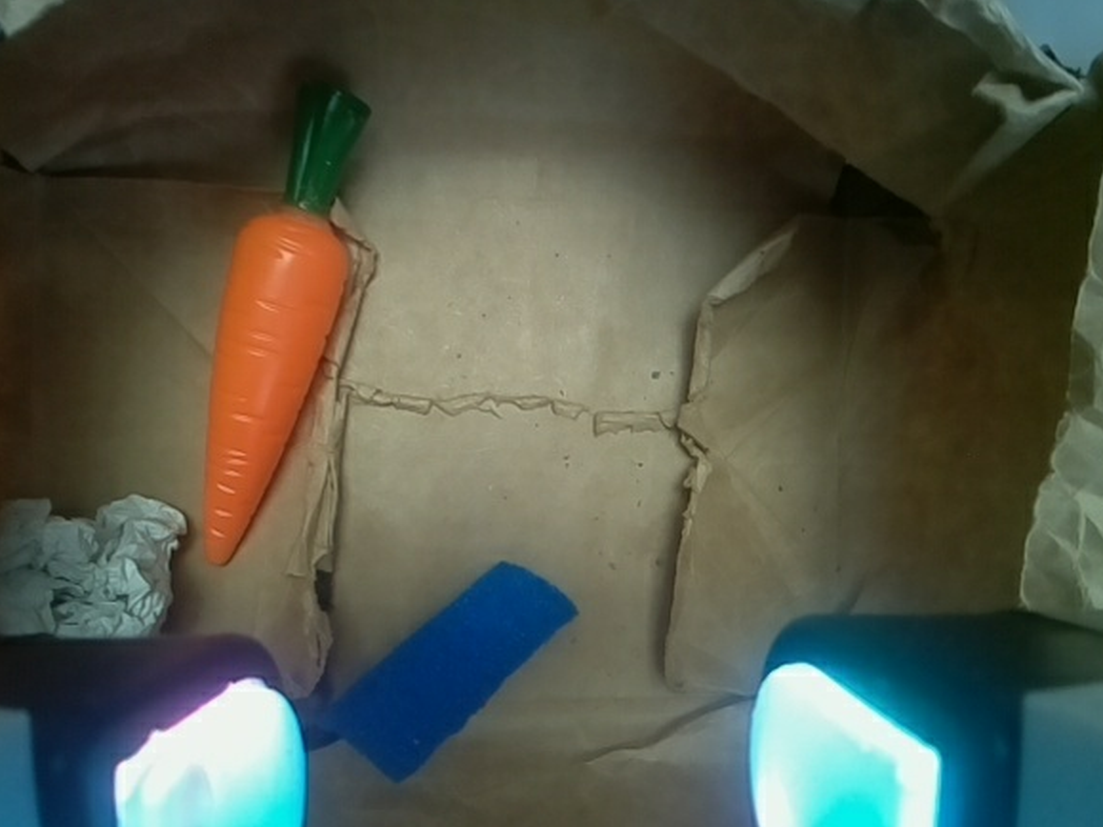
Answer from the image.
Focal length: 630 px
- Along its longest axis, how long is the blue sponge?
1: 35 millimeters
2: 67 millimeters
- 2
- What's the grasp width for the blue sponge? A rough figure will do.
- 27 millimeters
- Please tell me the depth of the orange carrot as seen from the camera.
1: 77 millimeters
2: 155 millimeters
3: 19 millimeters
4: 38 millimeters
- 2
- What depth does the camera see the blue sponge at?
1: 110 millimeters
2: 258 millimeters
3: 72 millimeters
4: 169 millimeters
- 4
